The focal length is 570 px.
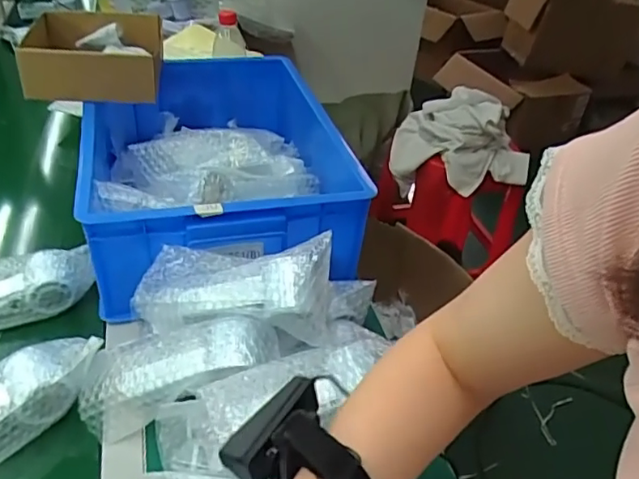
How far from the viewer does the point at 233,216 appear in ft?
2.063

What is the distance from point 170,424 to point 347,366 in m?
0.180

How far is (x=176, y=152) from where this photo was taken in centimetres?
81.0

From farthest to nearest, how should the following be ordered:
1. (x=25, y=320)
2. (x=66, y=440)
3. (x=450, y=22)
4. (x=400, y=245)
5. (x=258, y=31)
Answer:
(x=450, y=22) > (x=258, y=31) > (x=400, y=245) > (x=25, y=320) > (x=66, y=440)

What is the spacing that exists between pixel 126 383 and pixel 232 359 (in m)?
0.108

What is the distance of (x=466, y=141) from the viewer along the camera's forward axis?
1.444 m

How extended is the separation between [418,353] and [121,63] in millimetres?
585

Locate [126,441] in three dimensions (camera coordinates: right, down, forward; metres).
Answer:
(-0.196, 0.206, 0.571)

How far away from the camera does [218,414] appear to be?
18.08 inches

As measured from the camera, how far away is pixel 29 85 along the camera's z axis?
787mm

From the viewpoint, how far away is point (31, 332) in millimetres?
702

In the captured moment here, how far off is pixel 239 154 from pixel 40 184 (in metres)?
1.168

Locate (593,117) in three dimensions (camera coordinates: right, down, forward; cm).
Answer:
(118.4, -52.8, 249.6)

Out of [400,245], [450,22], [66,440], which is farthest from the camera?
[450,22]

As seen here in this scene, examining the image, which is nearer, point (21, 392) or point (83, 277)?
point (21, 392)

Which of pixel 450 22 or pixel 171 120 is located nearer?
pixel 171 120

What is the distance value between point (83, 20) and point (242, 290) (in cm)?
58.6

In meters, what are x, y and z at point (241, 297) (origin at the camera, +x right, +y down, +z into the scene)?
(-0.077, 0.057, 0.558)

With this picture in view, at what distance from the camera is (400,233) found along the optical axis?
1451 millimetres

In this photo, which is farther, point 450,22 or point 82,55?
point 450,22

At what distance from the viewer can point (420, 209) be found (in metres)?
1.616

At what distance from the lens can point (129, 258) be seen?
0.640 m

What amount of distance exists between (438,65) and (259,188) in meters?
2.113
